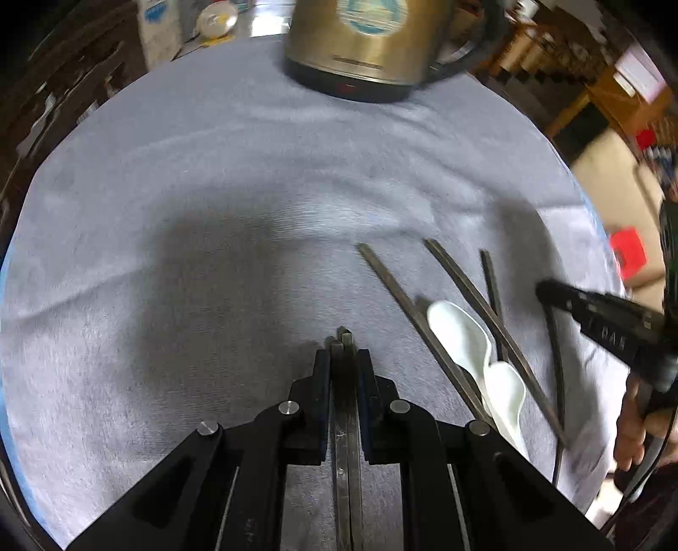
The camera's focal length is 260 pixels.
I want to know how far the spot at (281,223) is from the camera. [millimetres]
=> 152
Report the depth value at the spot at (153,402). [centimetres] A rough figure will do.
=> 11
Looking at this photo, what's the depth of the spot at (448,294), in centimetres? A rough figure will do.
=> 16
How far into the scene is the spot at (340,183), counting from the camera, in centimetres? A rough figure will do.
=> 17
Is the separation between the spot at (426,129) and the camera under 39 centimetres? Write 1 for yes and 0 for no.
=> 1
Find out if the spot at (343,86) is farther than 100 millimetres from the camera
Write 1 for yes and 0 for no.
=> 1
